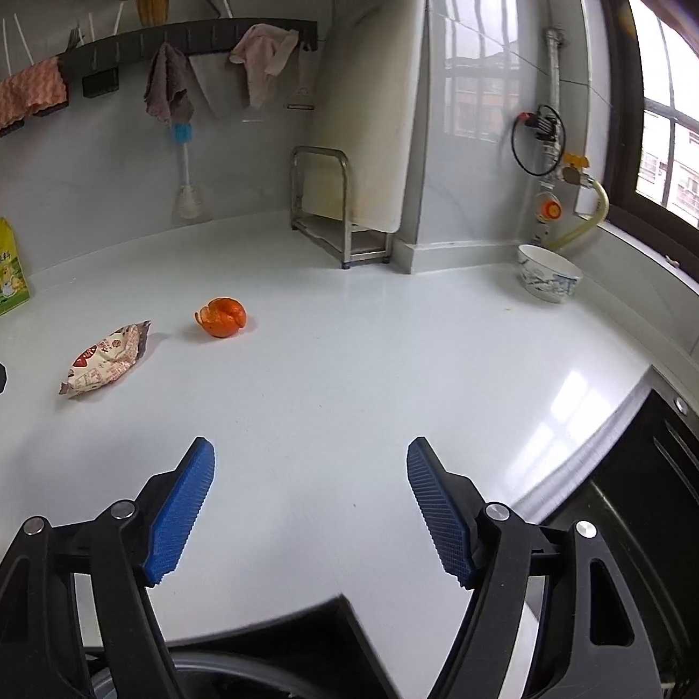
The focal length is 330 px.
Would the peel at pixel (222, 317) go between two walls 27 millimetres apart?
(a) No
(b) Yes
a
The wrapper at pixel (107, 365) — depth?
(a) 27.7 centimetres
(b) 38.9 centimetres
a
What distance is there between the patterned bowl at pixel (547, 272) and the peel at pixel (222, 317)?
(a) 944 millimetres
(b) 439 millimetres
b
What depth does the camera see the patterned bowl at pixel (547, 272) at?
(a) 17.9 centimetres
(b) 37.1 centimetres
b
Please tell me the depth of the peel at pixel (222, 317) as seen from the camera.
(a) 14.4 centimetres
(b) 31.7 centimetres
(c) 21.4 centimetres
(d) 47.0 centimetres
b
